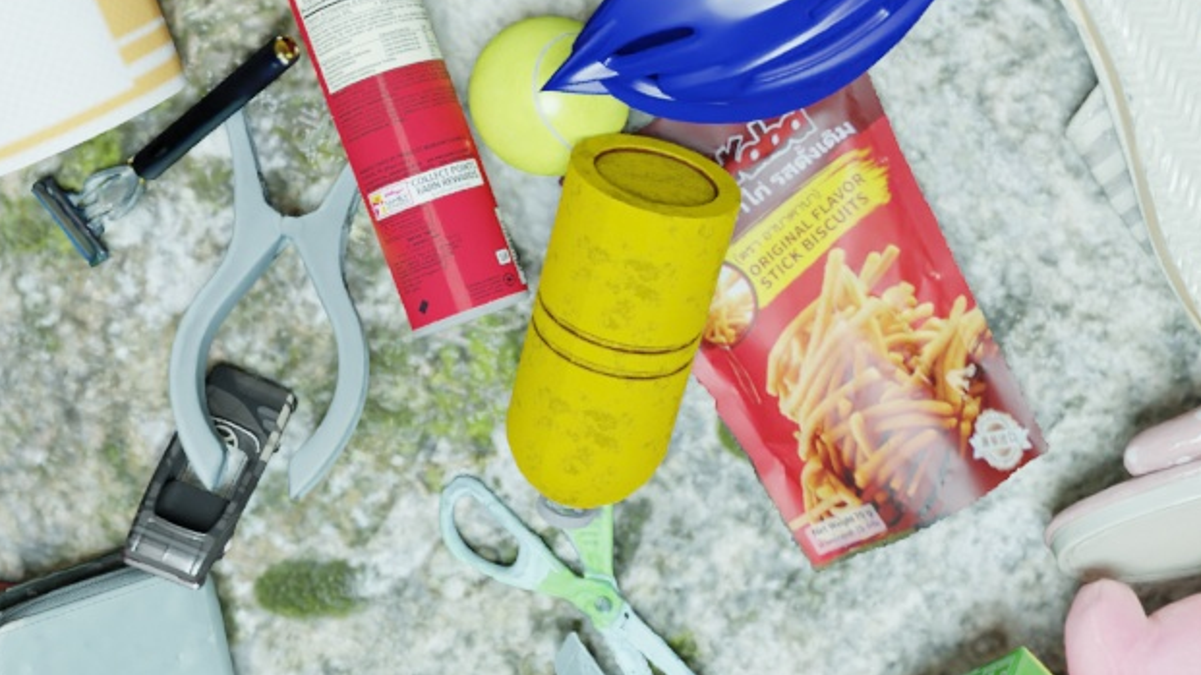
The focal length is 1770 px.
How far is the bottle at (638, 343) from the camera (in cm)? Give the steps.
Edge pixels: (666, 140), (574, 507)
Real span across the view ≈ 15.5 cm
Span in pixels = √((666 − 574)² + (507 − 140)²) = 378 px
Depth = focal length × real span ÷ span in pixels = 1770 × 15.5 ÷ 378 = 72.6 cm
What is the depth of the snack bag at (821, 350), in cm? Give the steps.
Edge pixels: (661, 119), (869, 549)
Real span across the view ≈ 20.7 cm
Span in pixels = √((869 − 661)² + (549 − 119)²) = 478 px
Depth = focal length × real span ÷ span in pixels = 1770 × 20.7 ÷ 478 = 76.7 cm
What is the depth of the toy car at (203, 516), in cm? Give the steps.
Edge pixels: (260, 374), (158, 576)
Real span across the view ≈ 9.5 cm
Span in pixels = √((260 − 158)² + (576 − 374)²) = 226 px
Depth = focal length × real span ÷ span in pixels = 1770 × 9.5 ÷ 226 = 74.4 cm
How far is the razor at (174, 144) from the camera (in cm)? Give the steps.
Edge pixels: (59, 227), (295, 43)
Real span across the view ≈ 12.2 cm
Span in pixels = √((295 − 59)² + (227 − 43)²) = 299 px
Depth = focal length × real span ÷ span in pixels = 1770 × 12.2 ÷ 299 = 72.2 cm
